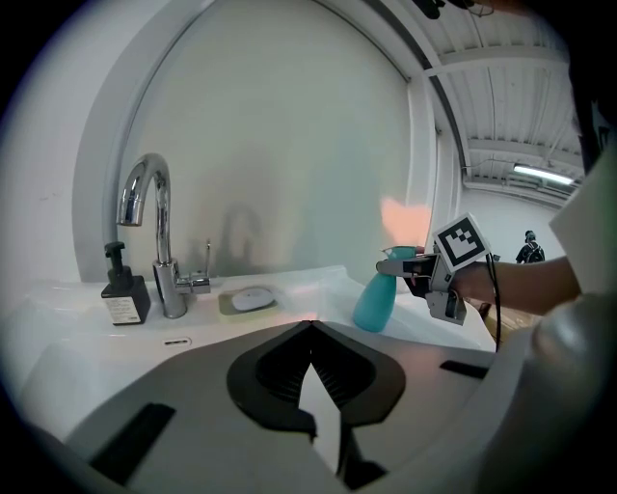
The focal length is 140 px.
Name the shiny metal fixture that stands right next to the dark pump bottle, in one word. Faucet
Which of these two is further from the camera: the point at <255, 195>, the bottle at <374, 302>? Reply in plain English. The point at <255, 195> is the farther one.
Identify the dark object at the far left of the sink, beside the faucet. It is a dark pump bottle with a white label.
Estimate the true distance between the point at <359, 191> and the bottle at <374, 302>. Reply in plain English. Close to 607 mm.
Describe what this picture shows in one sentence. A wide-angle view of a white sink with a chrome faucet, a dark pump bottle and a bar of soap, while a person on the right uses a gripper device to hold a teal bottle.
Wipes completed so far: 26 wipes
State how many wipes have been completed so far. 26 wipes
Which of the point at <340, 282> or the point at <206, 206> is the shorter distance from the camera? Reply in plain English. Looks like the point at <206, 206>.
